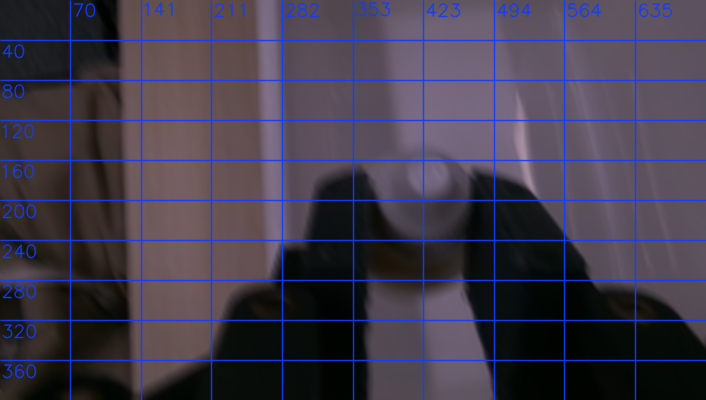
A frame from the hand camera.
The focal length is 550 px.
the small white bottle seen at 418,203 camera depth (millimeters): 95
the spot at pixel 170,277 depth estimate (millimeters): 305
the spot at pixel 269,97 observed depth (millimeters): 187
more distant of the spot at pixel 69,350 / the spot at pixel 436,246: spot at pixel 69,350
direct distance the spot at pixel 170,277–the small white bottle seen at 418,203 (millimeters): 241
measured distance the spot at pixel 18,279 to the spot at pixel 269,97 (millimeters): 287
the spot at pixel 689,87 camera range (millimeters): 227
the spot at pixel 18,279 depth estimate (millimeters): 376
